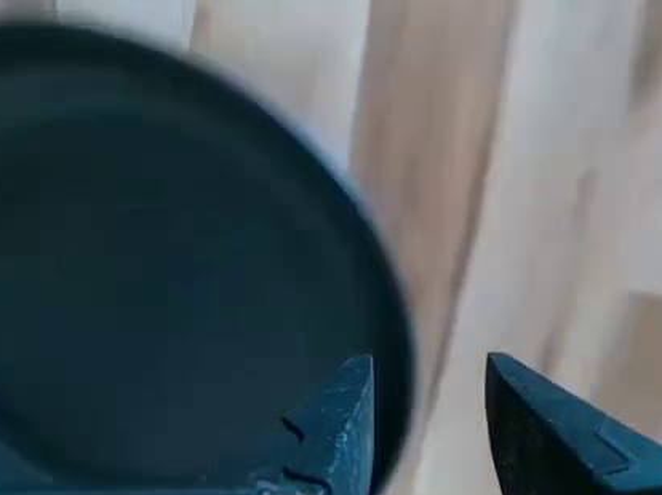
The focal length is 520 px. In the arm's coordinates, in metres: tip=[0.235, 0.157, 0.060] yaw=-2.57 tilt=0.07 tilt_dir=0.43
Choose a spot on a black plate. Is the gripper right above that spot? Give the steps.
Black plate: pixel (128, 285)
Where the gripper would land: (429, 270)
Offset right in the image ≈ -0.104 m
Offset up in the image ≈ -0.007 m
Image right, in the arm's axes = (cos(yaw), sin(yaw)) = (cos(-2.57), sin(-2.57)) = (-0.841, -0.541)
Image up, in the arm's axes = (-sin(yaw), cos(yaw)) = (0.541, -0.841)
Move = offset right × image right + offset up × image up = -0.104 × (-0.841, -0.541) + (-0.007) × (0.541, -0.841) = (0.084, 0.062) m
Target = tip + move = (0.235, 0.157) + (0.084, 0.062) = (0.319, 0.219) m
Distance to move = √(0.084² + 0.062²) = 0.104 m
Lined up (within 0.02 m)? 0.104 ≥ 0.02, so no
